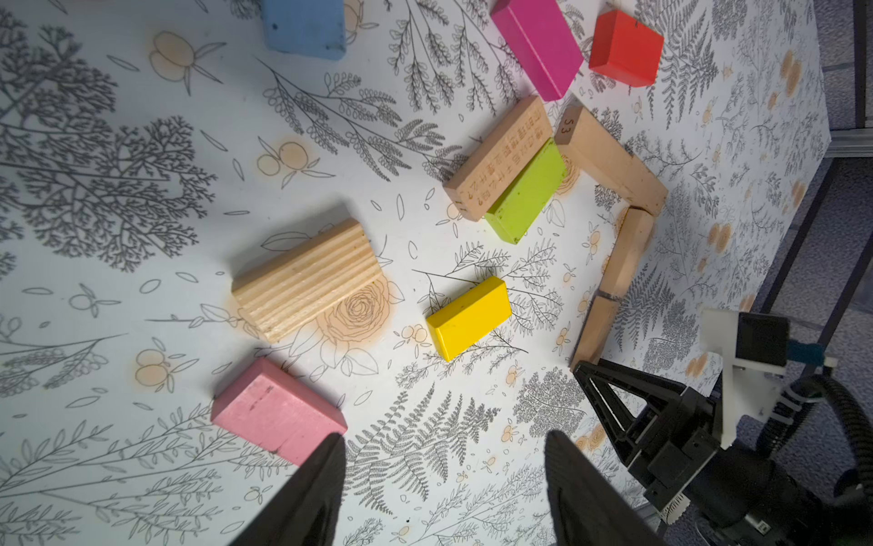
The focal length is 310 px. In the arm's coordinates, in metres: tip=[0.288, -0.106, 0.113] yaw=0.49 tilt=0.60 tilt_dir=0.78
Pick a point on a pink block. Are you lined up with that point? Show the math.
Pink block: pixel (276, 411)
Where the gripper would land if it went straight down: (348, 322)
Offset right in the image ≈ -0.042 m
Offset up in the image ≈ -0.028 m
Image right, in the arm's axes = (cos(yaw), sin(yaw)) = (cos(0.49), sin(0.49)) = (0.882, 0.471)
Image up, in the arm's axes = (-sin(yaw), cos(yaw)) = (-0.471, 0.882)
Move = offset right × image right + offset up × image up = -0.042 × (0.882, 0.471) + (-0.028) × (-0.471, 0.882) = (-0.024, -0.044) m
New position = tip + move = (0.288, -0.106) + (-0.024, -0.044) = (0.264, -0.150) m
Length of the move = √((-0.024)² + (-0.044)²) = 0.050 m
Lined up (within 0.02 m)? 0.050 ≥ 0.02, so no
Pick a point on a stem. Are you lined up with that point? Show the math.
Stem: pixel (630, 250)
Where the gripper would land if it went straight down: (348, 322)
Offset right in the image ≈ 0.248 m
Offset up in the image ≈ 0.010 m
Image right, in the arm's axes = (cos(yaw), sin(yaw)) = (cos(0.49), sin(0.49)) = (0.882, 0.471)
Image up, in the arm's axes = (-sin(yaw), cos(yaw)) = (-0.471, 0.882)
Move = offset right × image right + offset up × image up = 0.248 × (0.882, 0.471) + 0.010 × (-0.471, 0.882) = (0.214, 0.126) m
New position = tip + move = (0.288, -0.106) + (0.214, 0.126) = (0.502, 0.020) m
Length of the move = √(0.214² + 0.126²) = 0.248 m
Lined up (within 0.02 m)? 0.248 ≥ 0.02, so no
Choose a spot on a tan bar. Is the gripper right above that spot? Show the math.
Tan bar: pixel (609, 159)
Where the gripper would land if it went straight down: (348, 322)
Offset right in the image ≈ 0.194 m
Offset up in the image ≈ 0.081 m
Image right, in the arm's axes = (cos(yaw), sin(yaw)) = (cos(0.49), sin(0.49)) = (0.882, 0.471)
Image up, in the arm's axes = (-sin(yaw), cos(yaw)) = (-0.471, 0.882)
Move = offset right × image right + offset up × image up = 0.194 × (0.882, 0.471) + 0.081 × (-0.471, 0.882) = (0.133, 0.163) m
New position = tip + move = (0.288, -0.106) + (0.133, 0.163) = (0.421, 0.057) m
Length of the move = √(0.133² + 0.163²) = 0.210 m
Lined up (within 0.02 m)? 0.210 ≥ 0.02, so no
